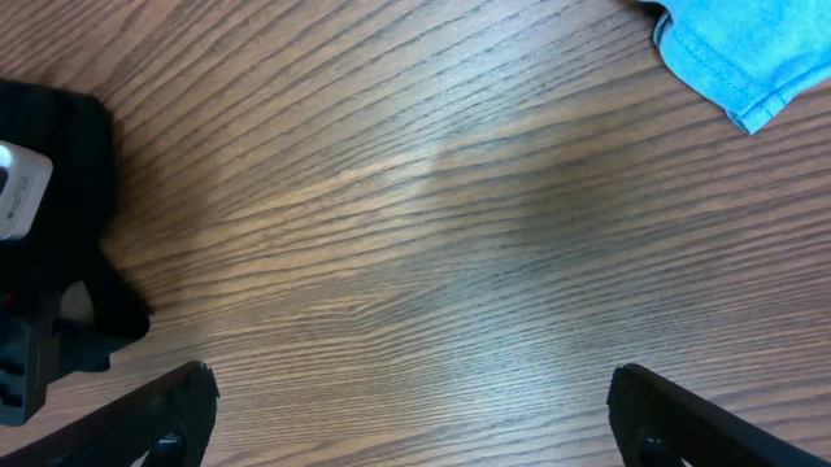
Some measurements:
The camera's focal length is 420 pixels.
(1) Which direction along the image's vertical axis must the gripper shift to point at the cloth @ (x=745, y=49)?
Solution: up
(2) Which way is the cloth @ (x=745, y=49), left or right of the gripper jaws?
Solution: right
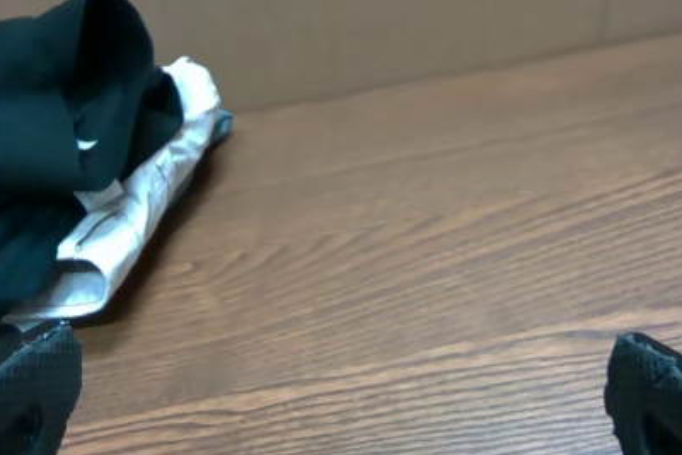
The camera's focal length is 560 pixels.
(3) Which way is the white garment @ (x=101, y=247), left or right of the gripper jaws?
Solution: left
